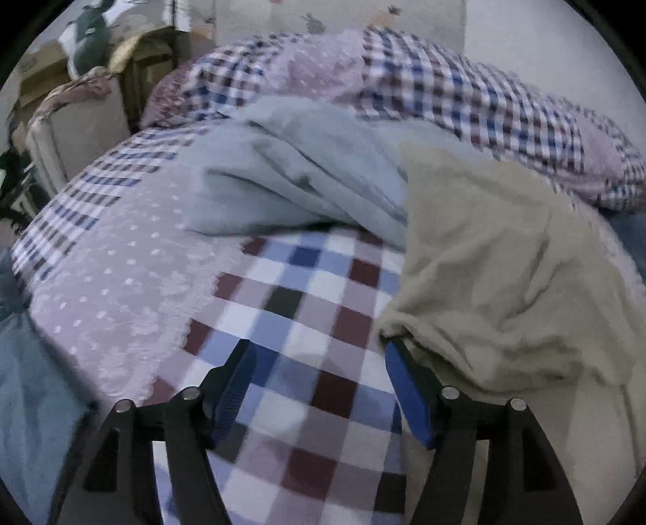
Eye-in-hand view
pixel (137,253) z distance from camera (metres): 0.191
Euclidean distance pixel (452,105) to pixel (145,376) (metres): 0.663
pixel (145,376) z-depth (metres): 0.114
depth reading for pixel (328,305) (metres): 0.160
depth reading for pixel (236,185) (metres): 0.188
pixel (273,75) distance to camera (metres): 0.408
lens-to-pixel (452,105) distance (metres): 0.393
